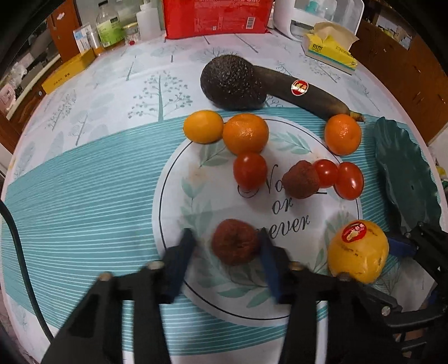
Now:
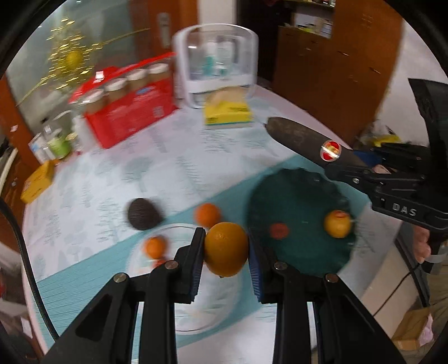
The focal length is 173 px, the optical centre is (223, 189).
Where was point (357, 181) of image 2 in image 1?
moved
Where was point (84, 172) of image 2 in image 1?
[134, 55]
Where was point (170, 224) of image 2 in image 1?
[272, 116]
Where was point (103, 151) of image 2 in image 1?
[168, 41]
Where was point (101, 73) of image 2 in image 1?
out of view
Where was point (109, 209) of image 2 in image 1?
[160, 82]
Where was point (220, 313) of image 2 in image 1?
hidden
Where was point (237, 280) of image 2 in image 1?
hidden
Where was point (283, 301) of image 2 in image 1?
on the gripper
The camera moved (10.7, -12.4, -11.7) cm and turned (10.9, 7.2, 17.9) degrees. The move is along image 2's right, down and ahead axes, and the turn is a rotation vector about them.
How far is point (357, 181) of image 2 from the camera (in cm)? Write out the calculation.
Match in image 1: it moved, so can't triangulate
Depth by eye ≈ 11.6 cm
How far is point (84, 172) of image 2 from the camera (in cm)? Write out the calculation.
Match in image 1: (134, 55)
Lens distortion: too large to triangulate
Depth by eye ≈ 39.8 cm
